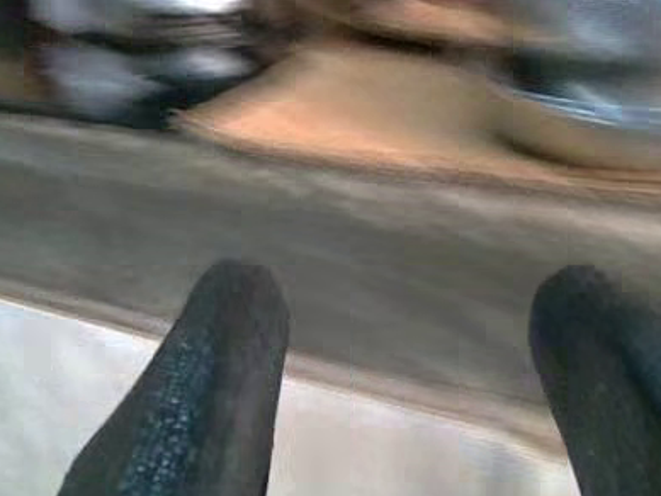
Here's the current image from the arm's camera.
* **3D dist pixel x=578, y=367 to pixel x=298, y=138:** 222 millimeters
* **camera depth of pixel x=298, y=138:** 295 millimeters
* **camera depth of pixel x=604, y=2:** 240 millimeters
* **measured depth of pixel x=520, y=435:** 272 millimeters
